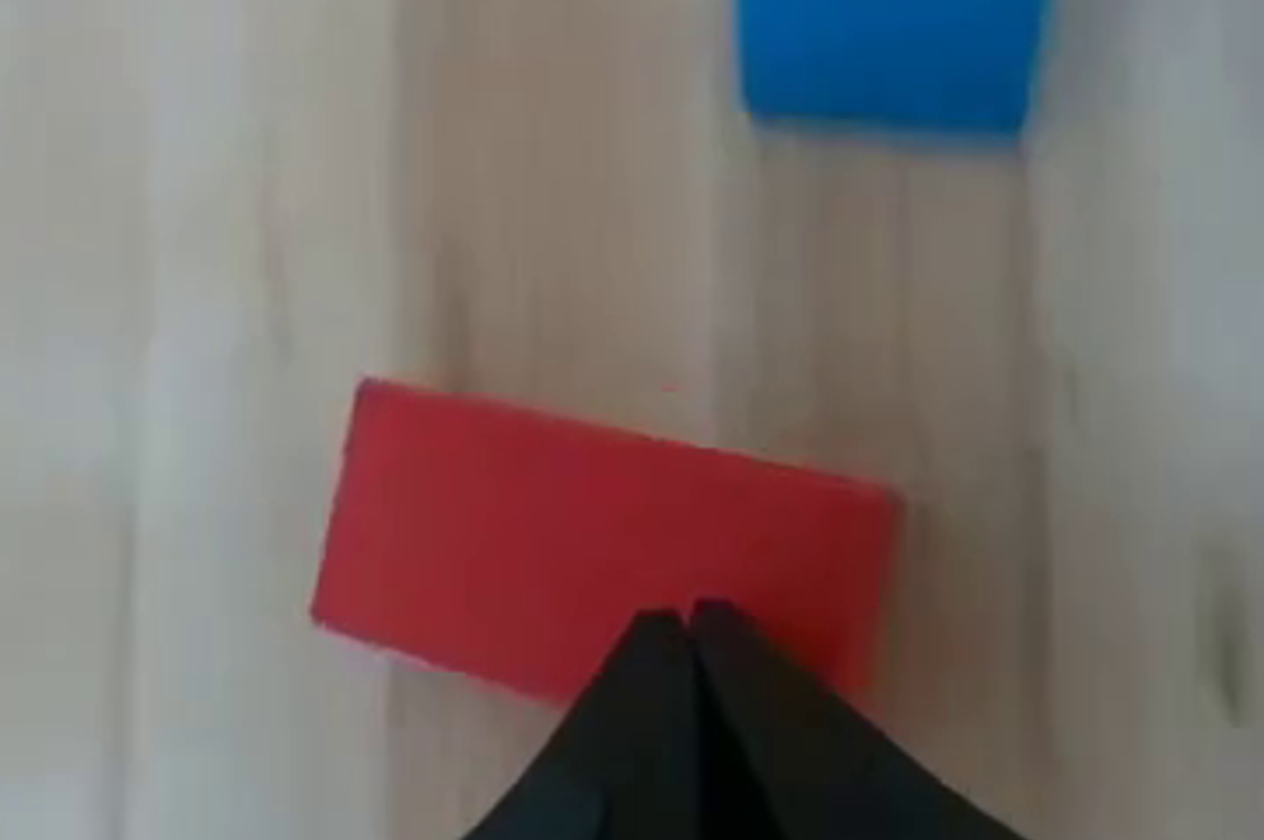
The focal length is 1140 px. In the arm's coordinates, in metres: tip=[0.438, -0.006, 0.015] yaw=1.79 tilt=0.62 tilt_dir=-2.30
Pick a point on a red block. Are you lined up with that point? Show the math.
Red block: pixel (603, 547)
Going straight down, the gripper lands at: (722, 659)
Gap right in the image ≈ -0.008 m
Gap up in the image ≈ 0.012 m
Image right, in the arm's axes = (cos(yaw), sin(yaw)) = (cos(1.79), sin(1.79)) = (-0.217, 0.976)
Image up, in the arm's axes = (-sin(yaw), cos(yaw)) = (-0.976, -0.217)
Move = gap right * image right + gap up * image up = -0.008 * (-0.217, 0.976) + 0.012 * (-0.976, -0.217) = (-0.010, -0.010) m
Target = tip + move = (0.438, -0.006) + (-0.010, -0.010) = (0.428, -0.016) m
Length of the move = sqrt((-0.010)^2 + (-0.010)^2) = 0.014 m
Lined up (within 0.02 m)? 0.014 < 0.02, so yes
